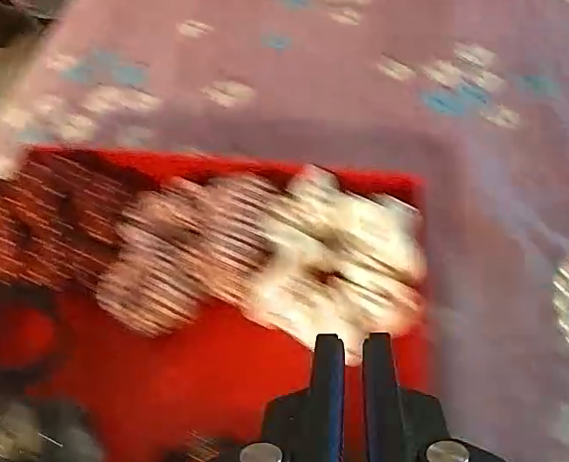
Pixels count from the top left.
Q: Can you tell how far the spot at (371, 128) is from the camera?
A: 0.335 m.
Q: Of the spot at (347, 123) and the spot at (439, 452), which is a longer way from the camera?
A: the spot at (347, 123)
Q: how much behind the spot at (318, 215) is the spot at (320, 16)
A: 0.130 m behind.
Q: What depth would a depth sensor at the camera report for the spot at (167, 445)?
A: I'd say 0.240 m.
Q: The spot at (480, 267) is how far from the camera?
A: Somewhere near 0.283 m.
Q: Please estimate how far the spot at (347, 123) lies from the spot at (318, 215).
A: Approximately 0.099 m.
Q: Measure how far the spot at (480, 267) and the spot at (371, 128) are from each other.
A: Estimated: 0.114 m.
